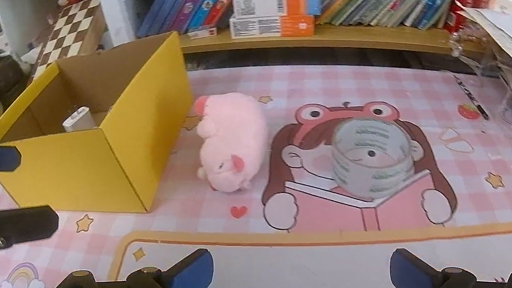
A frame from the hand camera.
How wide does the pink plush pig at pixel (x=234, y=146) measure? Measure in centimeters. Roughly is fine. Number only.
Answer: 7
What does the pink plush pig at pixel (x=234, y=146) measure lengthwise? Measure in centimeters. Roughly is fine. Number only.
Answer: 10
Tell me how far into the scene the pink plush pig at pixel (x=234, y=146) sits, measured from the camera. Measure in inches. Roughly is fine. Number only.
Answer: 12
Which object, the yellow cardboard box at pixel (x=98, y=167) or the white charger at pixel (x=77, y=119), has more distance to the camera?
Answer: white charger
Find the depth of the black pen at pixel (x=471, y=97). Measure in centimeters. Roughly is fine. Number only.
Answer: 44
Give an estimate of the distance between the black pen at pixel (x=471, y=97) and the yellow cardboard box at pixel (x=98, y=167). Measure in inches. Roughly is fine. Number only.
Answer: 20
